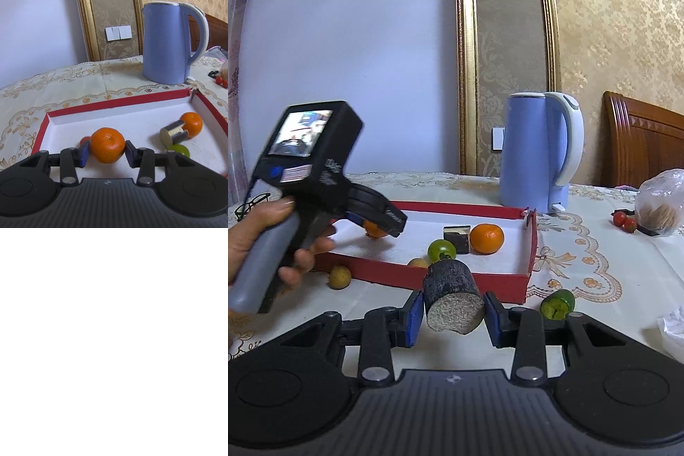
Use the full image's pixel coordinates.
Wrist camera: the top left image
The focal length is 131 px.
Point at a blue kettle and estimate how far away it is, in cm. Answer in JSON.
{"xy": [169, 42], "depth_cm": 26.5}
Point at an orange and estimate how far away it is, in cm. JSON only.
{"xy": [107, 147], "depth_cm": 13.1}
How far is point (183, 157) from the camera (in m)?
0.077
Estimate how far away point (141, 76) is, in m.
0.385
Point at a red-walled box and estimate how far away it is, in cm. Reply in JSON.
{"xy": [111, 103], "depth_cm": 24.4}
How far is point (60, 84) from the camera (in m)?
0.416
